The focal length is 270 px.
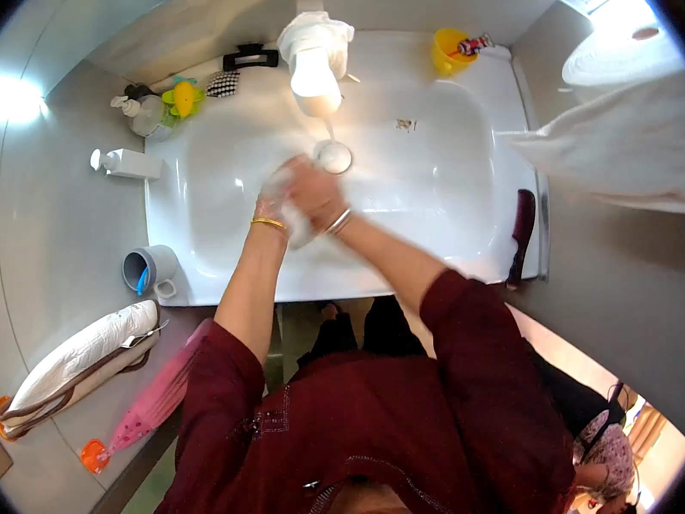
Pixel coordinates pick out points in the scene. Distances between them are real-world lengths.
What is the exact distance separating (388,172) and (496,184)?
0.241 m

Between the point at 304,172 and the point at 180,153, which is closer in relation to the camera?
the point at 304,172

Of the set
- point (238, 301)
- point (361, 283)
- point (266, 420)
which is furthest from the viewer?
point (361, 283)

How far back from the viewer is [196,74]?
0.397 meters

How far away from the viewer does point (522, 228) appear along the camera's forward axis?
423mm

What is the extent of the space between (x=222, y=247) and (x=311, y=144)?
0.302m

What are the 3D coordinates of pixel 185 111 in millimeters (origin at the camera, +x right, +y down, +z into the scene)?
(-302, -286, 388)

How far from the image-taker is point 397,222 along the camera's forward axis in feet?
1.763

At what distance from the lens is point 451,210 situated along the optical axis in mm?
484

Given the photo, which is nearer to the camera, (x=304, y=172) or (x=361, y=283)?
(x=304, y=172)

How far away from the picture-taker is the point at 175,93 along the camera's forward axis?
0.359 meters

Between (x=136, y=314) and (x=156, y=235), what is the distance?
7.70 inches

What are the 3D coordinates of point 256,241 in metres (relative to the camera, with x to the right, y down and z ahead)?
(-0.120, -0.022, 0.358)

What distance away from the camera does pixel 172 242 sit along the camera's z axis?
457 millimetres

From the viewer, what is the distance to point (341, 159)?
0.547 m

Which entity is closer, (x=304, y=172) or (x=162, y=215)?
(x=304, y=172)

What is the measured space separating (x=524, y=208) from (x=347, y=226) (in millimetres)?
354

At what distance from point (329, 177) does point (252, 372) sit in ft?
0.894

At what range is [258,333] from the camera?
1.071 feet

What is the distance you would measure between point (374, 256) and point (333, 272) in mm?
99

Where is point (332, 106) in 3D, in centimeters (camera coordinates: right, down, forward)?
(-0.9, -15.3, 23.8)

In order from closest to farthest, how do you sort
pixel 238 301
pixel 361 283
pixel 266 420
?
1. pixel 266 420
2. pixel 238 301
3. pixel 361 283

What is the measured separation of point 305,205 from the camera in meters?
0.357
